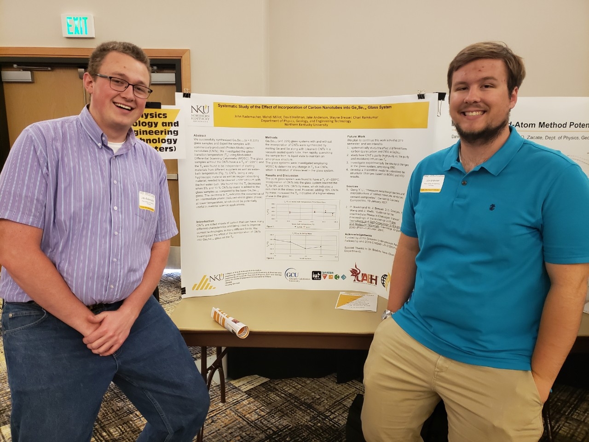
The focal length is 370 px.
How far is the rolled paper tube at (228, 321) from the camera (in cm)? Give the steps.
Opposite edges: (211, 312), (248, 335)
Real size ≈ 16.7 cm
Size in pixels = √((248 - 211)² + (335 - 312)²) = 44 px
Depth = focal length × real size / size in pixels = 370 × 16.7 / 44 = 140.4 cm
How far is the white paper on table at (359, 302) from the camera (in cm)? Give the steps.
Opposite edges: (337, 299), (377, 303)
Real size ≈ 18.3 cm
Size in pixels = √((377 - 337)² + (303 - 299)²) = 40 px
Depth = focal length × real size / size in pixels = 370 × 18.3 / 40 = 169.3 cm
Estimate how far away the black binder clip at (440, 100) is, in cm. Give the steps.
Opposite edges: (439, 92), (440, 115)
Real size ≈ 10.2 cm
Size in pixels = √((440 - 439)² + (115 - 92)²) = 23 px
Depth = focal length × real size / size in pixels = 370 × 10.2 / 23 = 164.1 cm
